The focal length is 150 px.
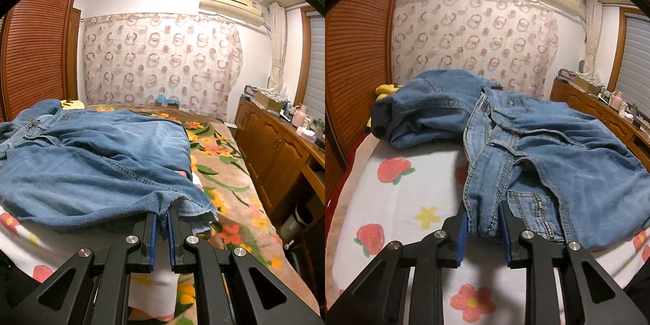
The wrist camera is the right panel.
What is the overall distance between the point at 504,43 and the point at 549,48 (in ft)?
2.095

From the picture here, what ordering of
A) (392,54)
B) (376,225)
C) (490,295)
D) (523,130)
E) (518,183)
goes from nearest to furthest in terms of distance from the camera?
(490,295)
(376,225)
(518,183)
(523,130)
(392,54)

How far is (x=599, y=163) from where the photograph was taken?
233 millimetres

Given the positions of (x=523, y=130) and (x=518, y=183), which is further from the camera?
(x=523, y=130)

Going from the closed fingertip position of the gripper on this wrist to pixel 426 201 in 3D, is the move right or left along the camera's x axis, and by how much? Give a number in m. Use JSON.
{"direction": "left", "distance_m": 0.058}

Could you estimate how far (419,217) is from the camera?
12.9 cm

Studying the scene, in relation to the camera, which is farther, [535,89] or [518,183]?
[535,89]

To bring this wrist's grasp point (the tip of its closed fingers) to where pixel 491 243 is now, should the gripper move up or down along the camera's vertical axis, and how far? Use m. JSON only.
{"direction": "down", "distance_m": 0.034}

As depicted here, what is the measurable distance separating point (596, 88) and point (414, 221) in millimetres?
2114

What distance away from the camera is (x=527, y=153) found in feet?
0.672

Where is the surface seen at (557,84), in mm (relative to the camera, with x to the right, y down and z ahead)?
(1024, -1139, 1864)

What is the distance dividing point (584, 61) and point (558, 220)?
7.871ft

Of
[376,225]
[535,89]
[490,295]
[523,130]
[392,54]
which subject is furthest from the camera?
[535,89]

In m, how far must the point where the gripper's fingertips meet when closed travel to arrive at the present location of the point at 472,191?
0.016

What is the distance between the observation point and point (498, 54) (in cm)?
163.9

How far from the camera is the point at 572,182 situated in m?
0.179

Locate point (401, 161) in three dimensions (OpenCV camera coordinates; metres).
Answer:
(-0.112, -0.001, 0.178)

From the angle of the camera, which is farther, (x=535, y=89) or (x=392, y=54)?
(x=535, y=89)

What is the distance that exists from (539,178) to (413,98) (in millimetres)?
196

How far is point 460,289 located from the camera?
0.088m

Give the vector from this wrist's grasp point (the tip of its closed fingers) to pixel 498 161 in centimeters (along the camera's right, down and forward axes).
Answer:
(1.5, -3.9, 3.9)

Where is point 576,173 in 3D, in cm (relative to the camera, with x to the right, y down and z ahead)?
(12.8, 1.5, 19.6)

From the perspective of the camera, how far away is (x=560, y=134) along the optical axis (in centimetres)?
26.4

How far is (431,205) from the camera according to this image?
0.464 feet

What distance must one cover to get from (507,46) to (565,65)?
2.995 feet

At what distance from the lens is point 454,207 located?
145 mm

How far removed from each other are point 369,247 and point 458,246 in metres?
0.099
